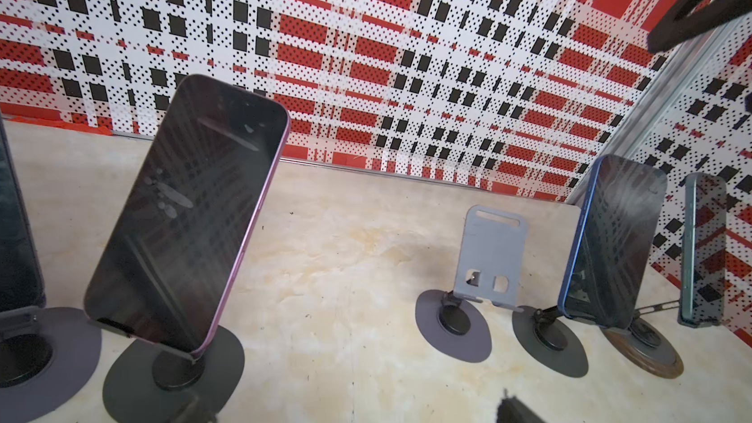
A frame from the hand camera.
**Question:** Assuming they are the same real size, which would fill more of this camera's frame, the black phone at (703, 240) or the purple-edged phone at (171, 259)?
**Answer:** the purple-edged phone

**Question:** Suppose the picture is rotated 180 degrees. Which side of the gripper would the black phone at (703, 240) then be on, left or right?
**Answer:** left

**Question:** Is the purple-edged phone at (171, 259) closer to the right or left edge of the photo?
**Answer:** left

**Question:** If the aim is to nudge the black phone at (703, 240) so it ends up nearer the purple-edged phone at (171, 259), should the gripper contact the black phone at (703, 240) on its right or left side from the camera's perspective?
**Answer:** right

